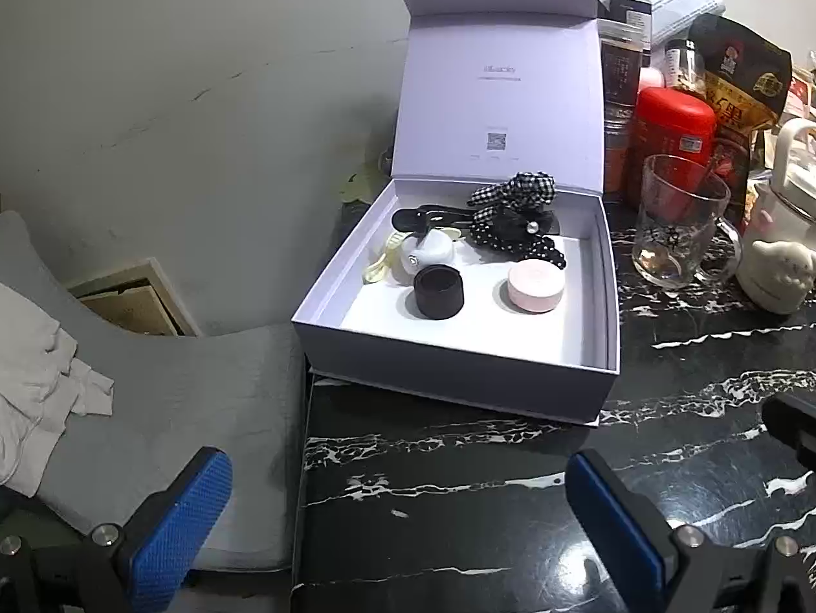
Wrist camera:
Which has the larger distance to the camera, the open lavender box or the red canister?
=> The red canister.
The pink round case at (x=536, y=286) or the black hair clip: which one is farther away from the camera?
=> The black hair clip.
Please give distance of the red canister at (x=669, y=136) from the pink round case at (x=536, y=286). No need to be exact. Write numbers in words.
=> Twenty-five centimetres.
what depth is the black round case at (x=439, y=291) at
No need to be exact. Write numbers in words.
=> Thirty-two centimetres.
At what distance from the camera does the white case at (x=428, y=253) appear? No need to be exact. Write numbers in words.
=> Thirty-five centimetres.
